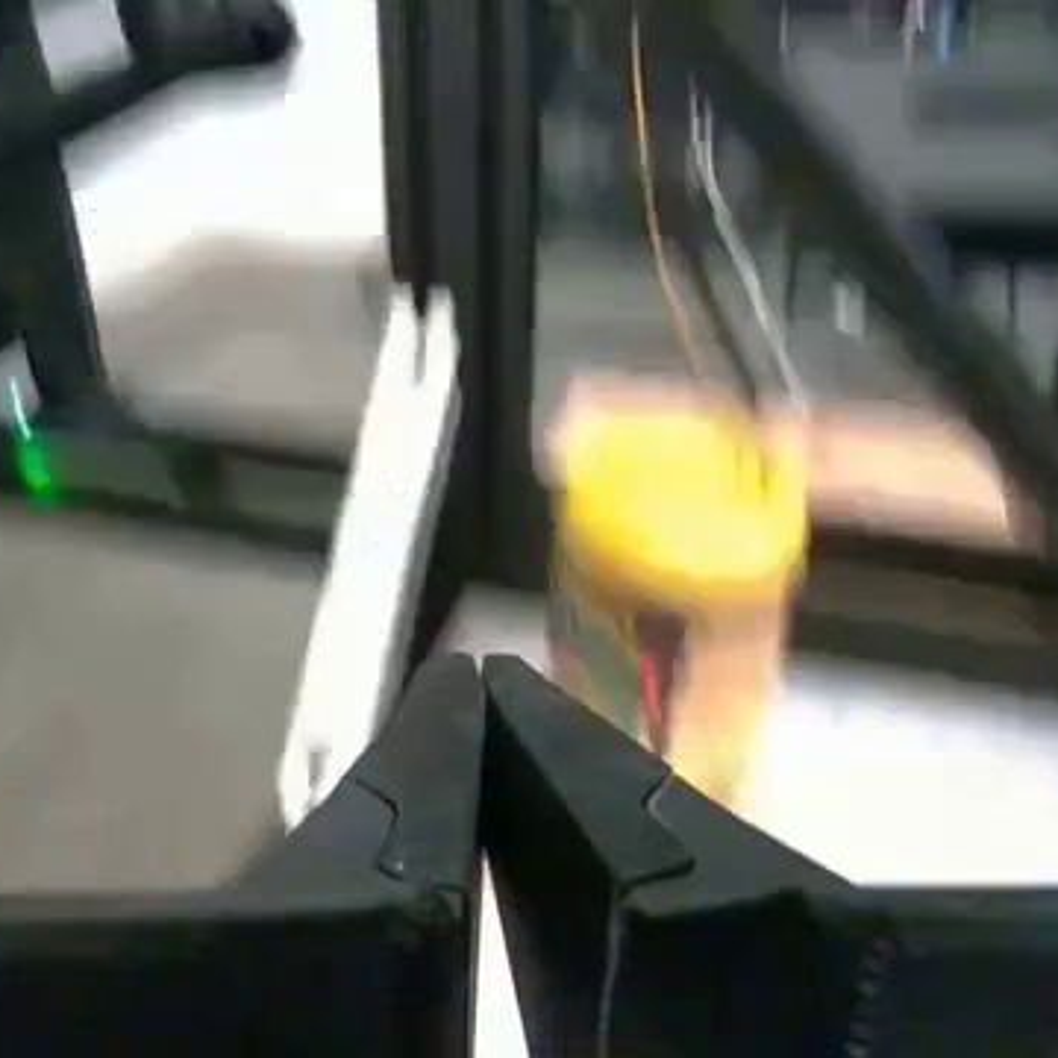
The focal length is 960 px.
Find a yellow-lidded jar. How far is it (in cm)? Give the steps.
Pixel: (683, 518)
Endpoints: (550, 600), (785, 610)
Size in pixels = √((785 - 550)² + (610 - 600)²) = 235 px
True size ≈ 4.8 cm
Distance from the camera = focal length × true size / size in pixels = 960 × 4.8 / 235 = 19.6 cm
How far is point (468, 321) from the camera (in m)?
0.286
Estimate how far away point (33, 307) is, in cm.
41.0
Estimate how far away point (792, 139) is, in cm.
23.1
